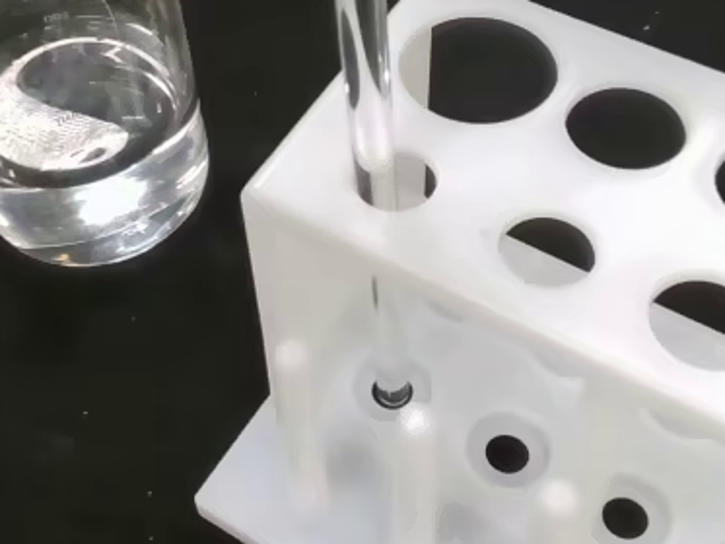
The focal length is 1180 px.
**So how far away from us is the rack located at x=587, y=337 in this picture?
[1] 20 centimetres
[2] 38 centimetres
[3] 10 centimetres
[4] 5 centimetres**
1

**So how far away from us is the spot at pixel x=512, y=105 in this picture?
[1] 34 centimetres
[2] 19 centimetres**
1

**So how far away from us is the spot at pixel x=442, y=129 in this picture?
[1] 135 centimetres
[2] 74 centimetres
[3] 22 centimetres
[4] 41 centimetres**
3

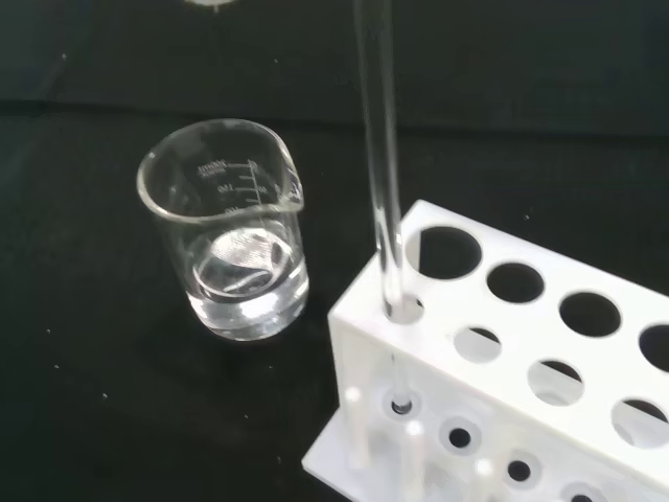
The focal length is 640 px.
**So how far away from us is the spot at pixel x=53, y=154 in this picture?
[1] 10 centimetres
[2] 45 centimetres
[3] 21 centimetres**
2

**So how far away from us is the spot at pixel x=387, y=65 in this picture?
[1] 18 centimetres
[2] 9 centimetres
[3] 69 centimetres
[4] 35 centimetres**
1

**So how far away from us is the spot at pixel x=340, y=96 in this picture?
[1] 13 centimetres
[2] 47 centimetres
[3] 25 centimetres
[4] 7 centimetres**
2

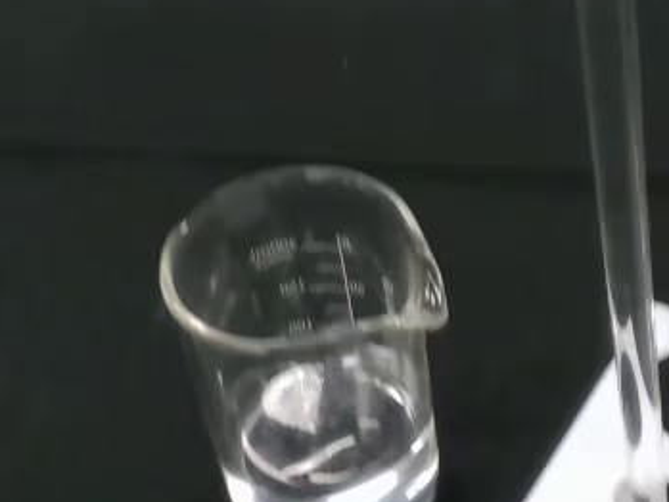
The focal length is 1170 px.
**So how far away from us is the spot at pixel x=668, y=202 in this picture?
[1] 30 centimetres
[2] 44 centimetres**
2

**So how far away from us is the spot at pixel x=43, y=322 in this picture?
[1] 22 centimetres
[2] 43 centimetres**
2

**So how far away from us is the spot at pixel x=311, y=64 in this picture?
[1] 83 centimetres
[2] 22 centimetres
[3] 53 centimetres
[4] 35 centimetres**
3

